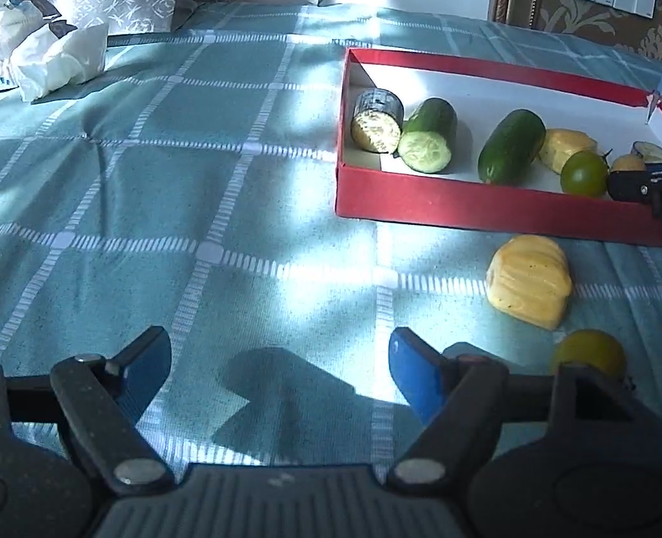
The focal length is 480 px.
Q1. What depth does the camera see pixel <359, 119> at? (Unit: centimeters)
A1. about 30 centimeters

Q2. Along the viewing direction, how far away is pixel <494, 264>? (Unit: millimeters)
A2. about 229 millimeters

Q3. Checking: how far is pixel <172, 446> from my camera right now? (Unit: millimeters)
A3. about 165 millimeters

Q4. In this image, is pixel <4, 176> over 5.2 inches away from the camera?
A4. yes

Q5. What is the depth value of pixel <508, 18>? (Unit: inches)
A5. about 24 inches

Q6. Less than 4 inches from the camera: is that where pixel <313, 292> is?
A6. no

